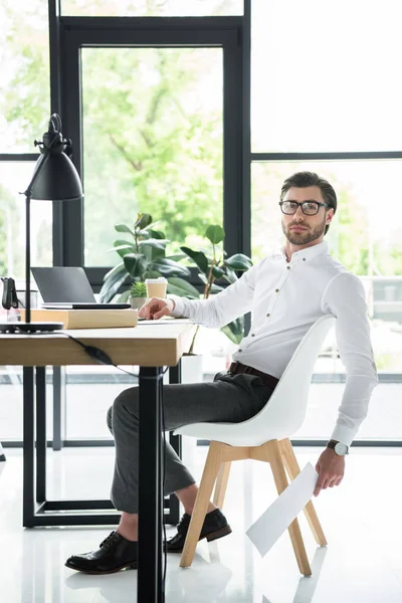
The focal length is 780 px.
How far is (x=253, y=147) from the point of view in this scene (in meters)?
4.11

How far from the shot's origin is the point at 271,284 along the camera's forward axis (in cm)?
258

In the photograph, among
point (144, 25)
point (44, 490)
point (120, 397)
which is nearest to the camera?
point (120, 397)

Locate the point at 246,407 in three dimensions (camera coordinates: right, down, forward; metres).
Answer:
(0.14, 0.31, 2.31)

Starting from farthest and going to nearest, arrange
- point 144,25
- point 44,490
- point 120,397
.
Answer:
point 144,25
point 44,490
point 120,397

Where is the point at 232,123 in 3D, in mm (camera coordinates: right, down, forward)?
(167, -944, 4113)

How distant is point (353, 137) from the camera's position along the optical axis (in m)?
4.08

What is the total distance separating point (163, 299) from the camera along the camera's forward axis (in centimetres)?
262

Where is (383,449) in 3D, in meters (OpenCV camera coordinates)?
(0.96, 0.78, 4.07)

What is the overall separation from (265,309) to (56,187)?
809mm

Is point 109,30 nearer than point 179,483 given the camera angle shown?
No

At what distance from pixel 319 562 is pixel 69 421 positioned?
2134mm

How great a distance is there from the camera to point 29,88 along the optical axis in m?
4.13

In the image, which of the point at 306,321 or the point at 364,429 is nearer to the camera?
the point at 306,321

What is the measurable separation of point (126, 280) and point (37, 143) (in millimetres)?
2010

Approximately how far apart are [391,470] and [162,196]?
1.81 meters

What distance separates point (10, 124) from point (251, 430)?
2584 mm

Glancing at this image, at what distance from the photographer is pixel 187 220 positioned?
4.14m

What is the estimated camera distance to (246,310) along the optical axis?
2.92m

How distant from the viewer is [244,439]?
7.42 ft

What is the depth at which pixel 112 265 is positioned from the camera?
13.6 ft

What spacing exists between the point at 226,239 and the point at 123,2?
135 centimetres
